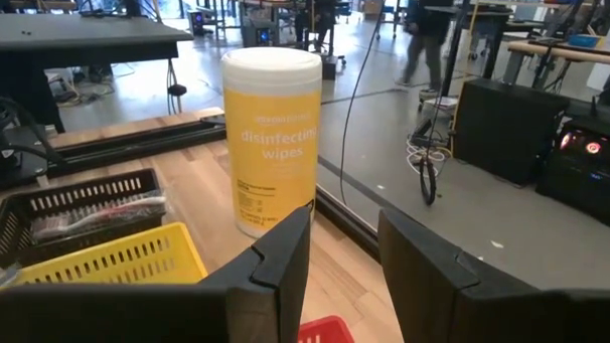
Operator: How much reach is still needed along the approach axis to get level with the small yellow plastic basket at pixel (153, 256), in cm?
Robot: For the fingertips to be even with the small yellow plastic basket at pixel (153, 256), the arm must advance 18.4 cm.
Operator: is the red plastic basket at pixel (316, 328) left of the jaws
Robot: Yes.
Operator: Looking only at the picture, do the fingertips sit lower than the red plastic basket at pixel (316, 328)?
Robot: No.
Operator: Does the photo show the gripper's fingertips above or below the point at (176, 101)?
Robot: The gripper's fingertips appear below the point at (176, 101) in the photo.
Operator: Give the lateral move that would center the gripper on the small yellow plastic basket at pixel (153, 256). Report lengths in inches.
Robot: Taken left-right from the claw, the small yellow plastic basket at pixel (153, 256) is located 7.2 in to the left.
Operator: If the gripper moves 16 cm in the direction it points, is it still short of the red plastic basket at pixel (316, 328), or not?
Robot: No.
